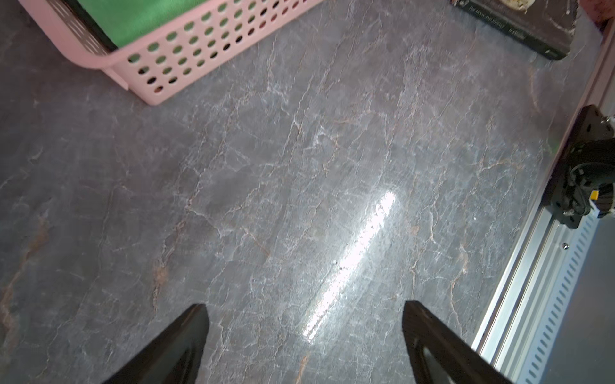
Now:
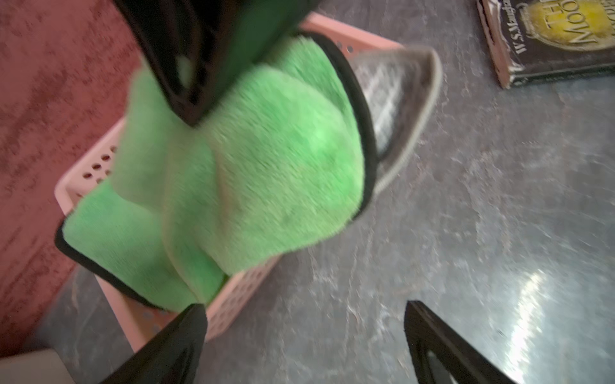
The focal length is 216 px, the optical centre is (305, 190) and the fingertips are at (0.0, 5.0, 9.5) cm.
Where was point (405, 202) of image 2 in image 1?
[361, 56]
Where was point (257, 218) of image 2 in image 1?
out of view
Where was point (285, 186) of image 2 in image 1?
out of view
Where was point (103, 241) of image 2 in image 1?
out of view
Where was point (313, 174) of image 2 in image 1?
out of view
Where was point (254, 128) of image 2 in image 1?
out of view
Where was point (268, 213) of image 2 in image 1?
out of view
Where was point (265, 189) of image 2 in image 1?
out of view
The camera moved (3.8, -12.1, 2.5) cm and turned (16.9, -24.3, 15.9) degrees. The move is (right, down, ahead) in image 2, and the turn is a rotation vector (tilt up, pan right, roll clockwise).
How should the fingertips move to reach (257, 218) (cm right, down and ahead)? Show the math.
In image 1: out of view, so can't triangulate
Depth by eye ≈ 10.7 cm
Right of the camera = (x - centre x) × depth / focal length = (257 - 305) × 10.7 / 216 = -2.4 cm
Down from the camera = (y - centre y) × depth / focal length = (218 - 190) × 10.7 / 216 = 1.4 cm
Offset = (right, down, depth) - fingertips = (-2.4, 1.4, 10.7) - (0.0, 5.0, 9.5) = (-2.4, -3.6, 1.2) cm
If I closed now, would that point be between the fingertips? no
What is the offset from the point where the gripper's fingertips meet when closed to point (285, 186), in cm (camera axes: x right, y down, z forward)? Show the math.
In image 1: out of view, so can't triangulate
Depth by eye ≈ 10.0 cm
Right of the camera = (x - centre x) × depth / focal length = (285 - 305) × 10.0 / 216 = -0.9 cm
Down from the camera = (y - centre y) × depth / focal length = (186 - 190) × 10.0 / 216 = -0.2 cm
Offset = (right, down, depth) - fingertips = (-0.9, -0.2, 10.0) - (0.0, 5.0, 9.5) = (-0.9, -5.2, 0.5) cm
If I closed now, would that point be between the fingertips? no
